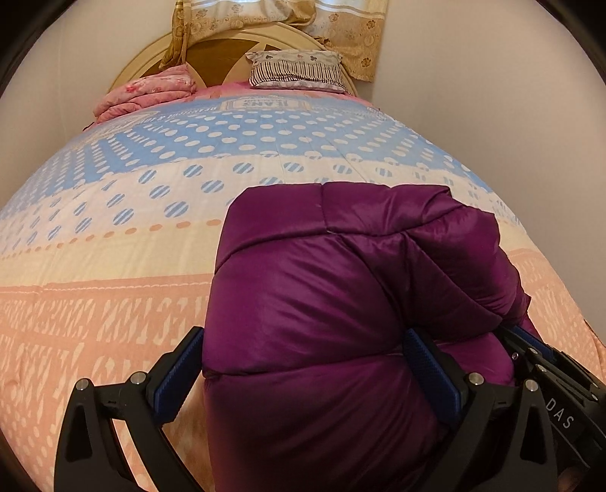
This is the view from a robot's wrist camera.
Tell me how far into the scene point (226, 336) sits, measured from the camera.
Approx. 8.2 cm.
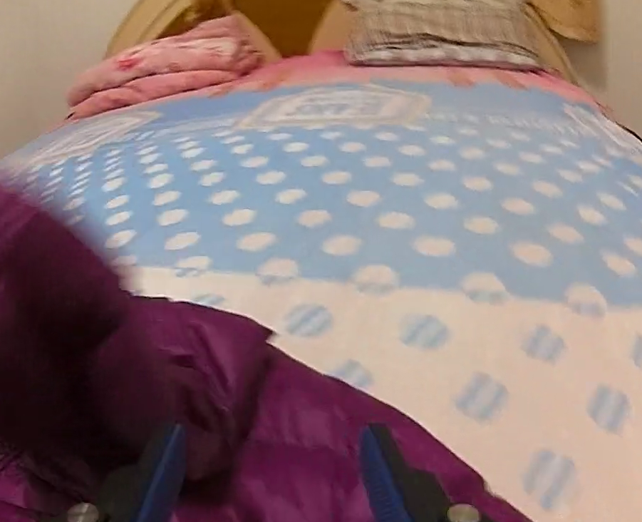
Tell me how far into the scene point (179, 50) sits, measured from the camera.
Approx. 116.3 cm.
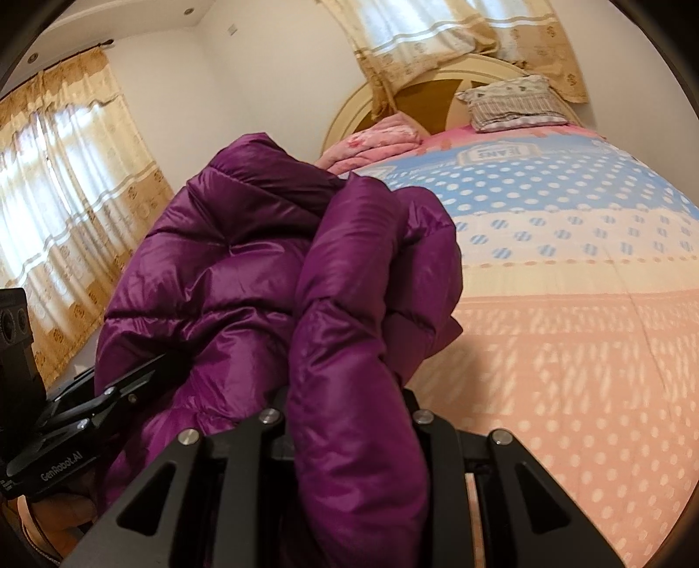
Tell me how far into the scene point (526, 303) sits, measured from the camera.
Approx. 22.4 cm.
